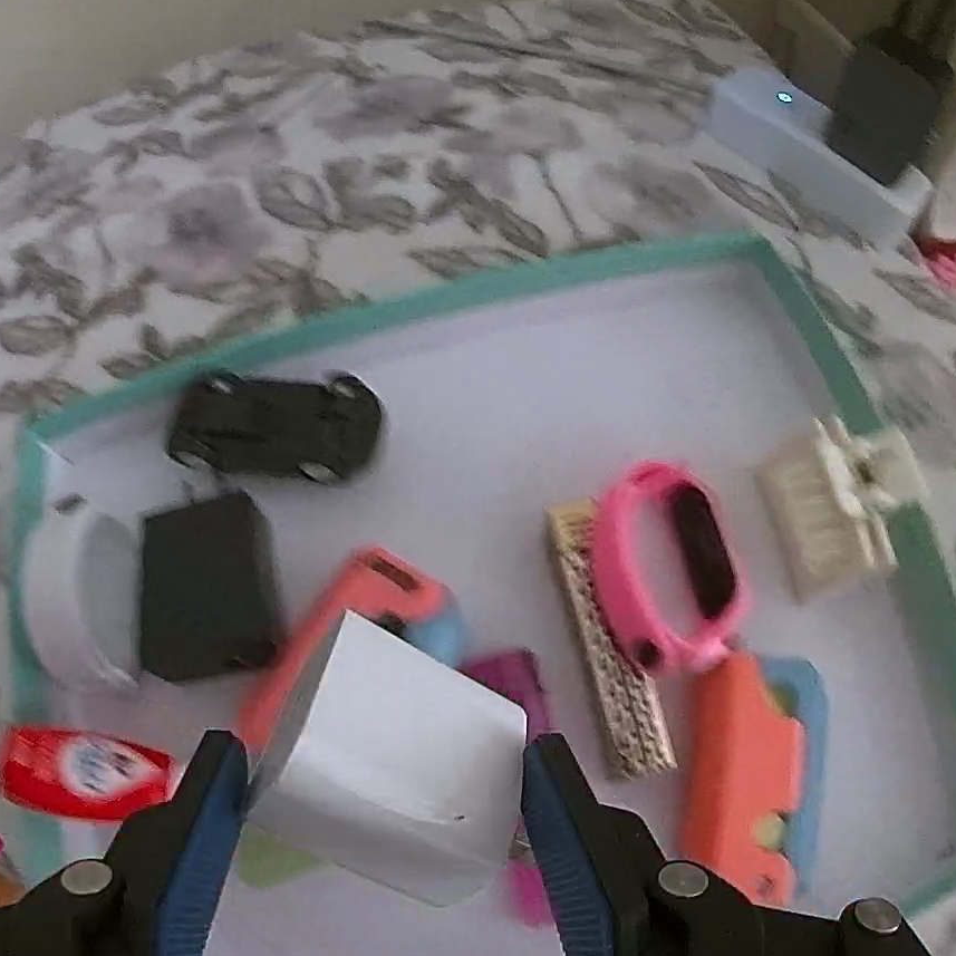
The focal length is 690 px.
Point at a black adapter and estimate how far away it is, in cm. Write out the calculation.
Pixel: (208, 586)
Endpoints: (189, 503), (218, 677)
Span in the image = sqrt((218 - 189)^2 + (677 - 503)^2) = 176 px
Real span ≈ 5.4 cm
Depth = focal length * real span / span in the image = 690 * 5.4 / 176 = 21.2 cm
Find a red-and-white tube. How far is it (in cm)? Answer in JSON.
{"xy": [86, 772], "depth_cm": 17.4}
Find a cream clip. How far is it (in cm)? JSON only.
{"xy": [838, 507], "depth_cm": 15.5}
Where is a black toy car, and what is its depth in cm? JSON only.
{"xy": [273, 424], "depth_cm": 21.5}
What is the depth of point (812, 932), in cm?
6.5
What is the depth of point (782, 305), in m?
0.208
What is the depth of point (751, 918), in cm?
6.4
